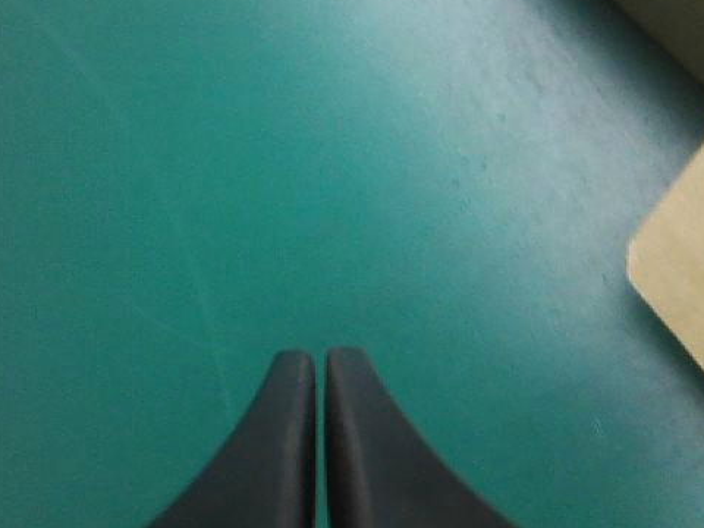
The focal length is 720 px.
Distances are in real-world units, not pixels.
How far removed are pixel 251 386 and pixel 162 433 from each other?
0.061 m

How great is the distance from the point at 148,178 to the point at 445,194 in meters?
0.189

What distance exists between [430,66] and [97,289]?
24.4 cm

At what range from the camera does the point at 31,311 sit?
461 millimetres

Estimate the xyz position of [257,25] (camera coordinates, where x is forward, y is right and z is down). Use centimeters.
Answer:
(44.6, -6.0, -15.1)

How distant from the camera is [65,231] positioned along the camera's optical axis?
464 millimetres

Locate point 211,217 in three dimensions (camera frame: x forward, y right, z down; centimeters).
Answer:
(43.3, -8.5, -2.8)

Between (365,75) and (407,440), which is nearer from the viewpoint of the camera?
(407,440)

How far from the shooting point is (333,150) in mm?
416

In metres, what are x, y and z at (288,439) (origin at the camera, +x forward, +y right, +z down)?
(0.089, -0.008, 0.021)

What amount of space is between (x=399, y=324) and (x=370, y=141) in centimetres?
10.5

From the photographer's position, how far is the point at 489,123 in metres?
0.392

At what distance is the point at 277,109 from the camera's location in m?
0.432

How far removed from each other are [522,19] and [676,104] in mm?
92

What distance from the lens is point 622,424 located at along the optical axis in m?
0.349

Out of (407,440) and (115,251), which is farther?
(115,251)

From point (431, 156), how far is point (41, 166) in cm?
26.7

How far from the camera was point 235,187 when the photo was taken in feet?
1.417

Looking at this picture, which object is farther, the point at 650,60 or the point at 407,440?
the point at 650,60

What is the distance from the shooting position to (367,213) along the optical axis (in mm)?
404

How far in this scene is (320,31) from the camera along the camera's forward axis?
432 millimetres
